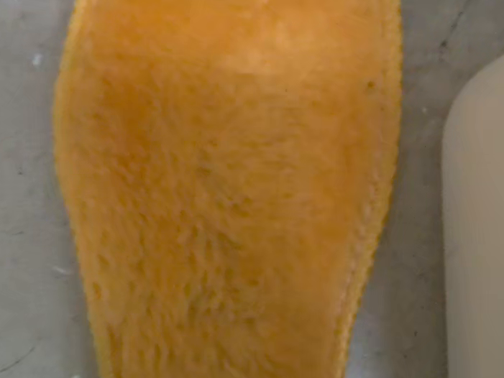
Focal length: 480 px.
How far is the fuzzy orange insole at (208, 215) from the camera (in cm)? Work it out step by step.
Real span: about 7.6 cm
Endpoints: (69, 215), (387, 215)
Apparent span = 387 - 69 = 318 px
Depth = focal length * real span / apparent span = 480 * 7.6 / 318 = 11.5 cm
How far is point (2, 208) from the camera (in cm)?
11.9
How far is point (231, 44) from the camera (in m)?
0.110
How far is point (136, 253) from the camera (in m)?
0.116
